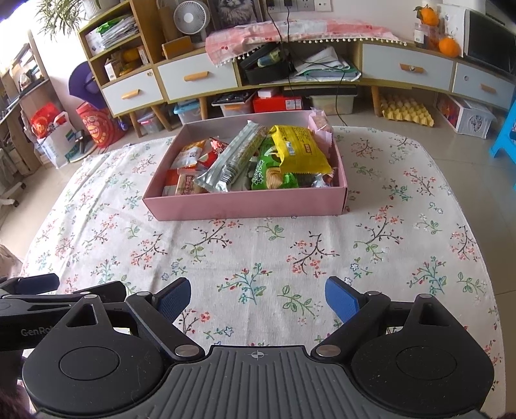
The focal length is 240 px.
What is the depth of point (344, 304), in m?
0.10
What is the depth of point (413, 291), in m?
0.20
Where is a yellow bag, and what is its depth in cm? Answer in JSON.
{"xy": [298, 148], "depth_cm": 27.5}
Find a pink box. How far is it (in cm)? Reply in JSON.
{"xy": [245, 206], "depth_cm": 28.0}
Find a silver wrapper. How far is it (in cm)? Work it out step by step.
Location: (232, 161)
Edge pixels: (224, 149), (245, 168)
Span in the image = √((245 − 224)² + (168 − 149)²) = 28 px
Real span ≈ 3.6 cm
Distance = focal length × real span / span in the image = 240 × 3.6 / 28 = 30.9 cm
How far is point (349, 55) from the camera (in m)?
0.86
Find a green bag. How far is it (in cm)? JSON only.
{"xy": [270, 173], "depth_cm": 28.3}
